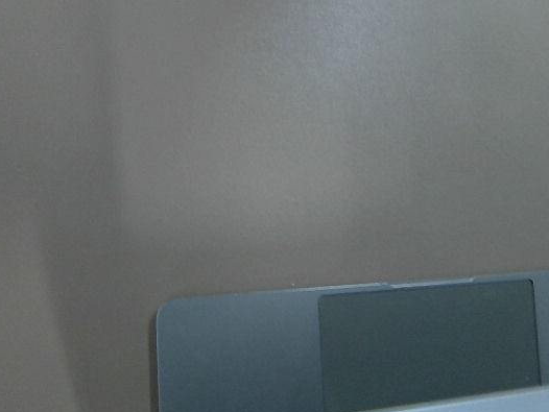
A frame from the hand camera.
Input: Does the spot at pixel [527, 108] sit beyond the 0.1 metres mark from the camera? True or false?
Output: True.
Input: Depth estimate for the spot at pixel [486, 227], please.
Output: 0.307 metres.
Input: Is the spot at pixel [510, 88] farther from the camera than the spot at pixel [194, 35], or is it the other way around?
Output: The spot at pixel [510, 88].
